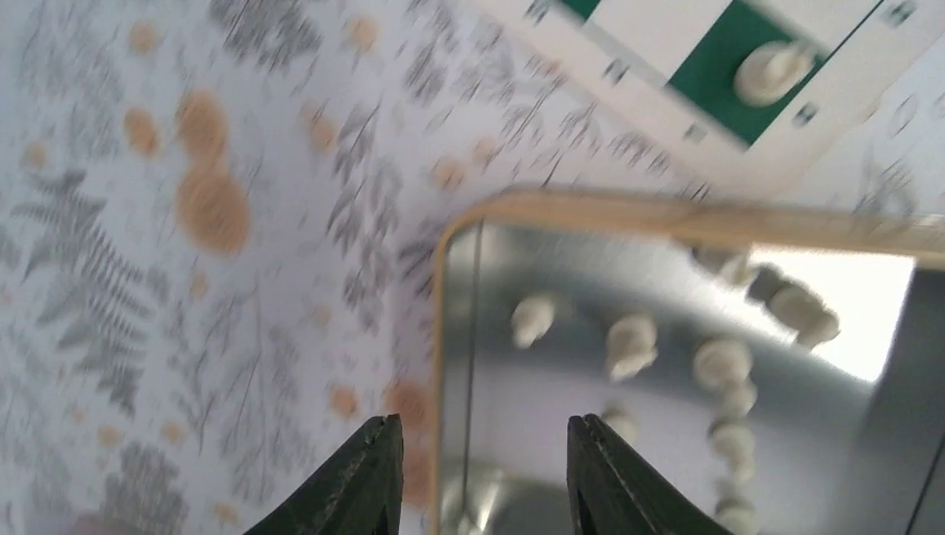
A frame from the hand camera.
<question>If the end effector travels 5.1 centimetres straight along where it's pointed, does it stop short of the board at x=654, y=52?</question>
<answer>yes</answer>
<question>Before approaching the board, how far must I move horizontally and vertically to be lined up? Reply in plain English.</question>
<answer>6.2 centimetres right and 6.8 centimetres up in the gripper's frame.</answer>
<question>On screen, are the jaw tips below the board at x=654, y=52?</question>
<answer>Yes.</answer>
